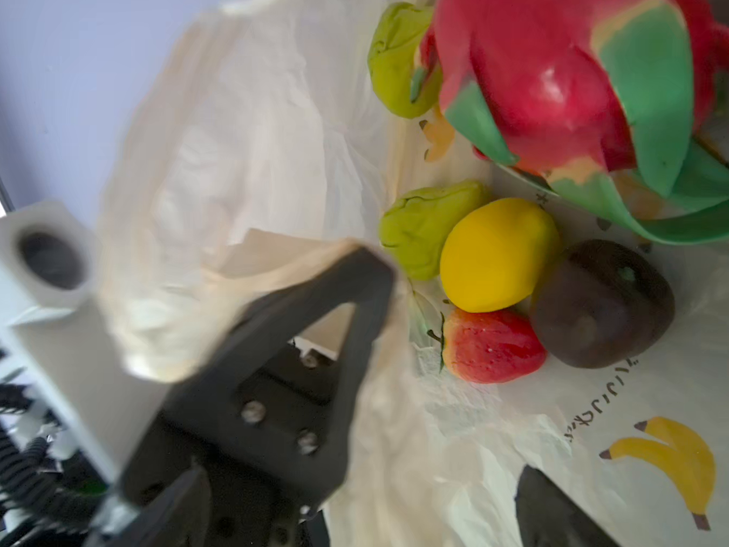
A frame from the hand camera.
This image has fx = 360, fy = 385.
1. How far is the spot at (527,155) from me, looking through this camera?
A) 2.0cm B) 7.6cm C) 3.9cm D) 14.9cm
D)
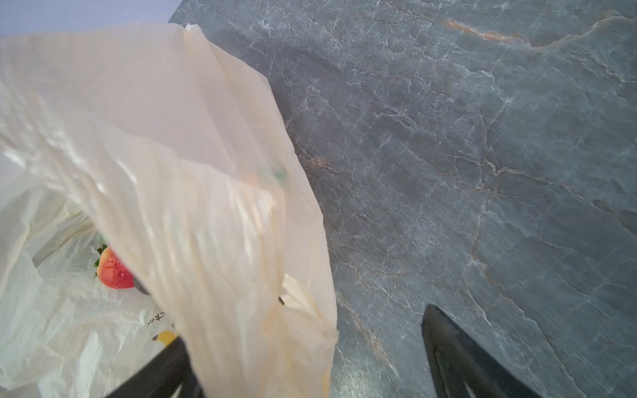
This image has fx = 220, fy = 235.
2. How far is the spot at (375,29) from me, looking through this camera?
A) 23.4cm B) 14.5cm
A)
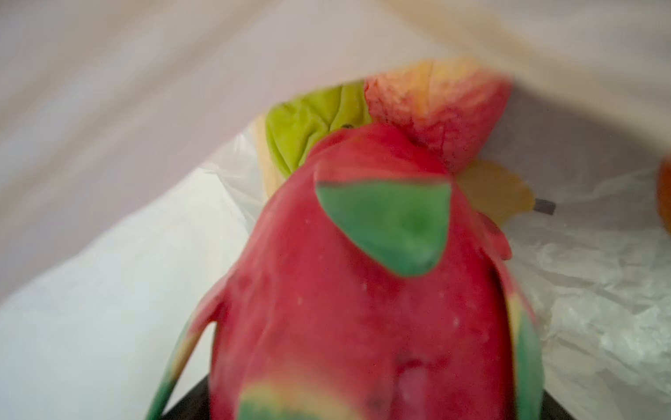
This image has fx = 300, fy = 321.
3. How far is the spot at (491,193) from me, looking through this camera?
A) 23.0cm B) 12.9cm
B)
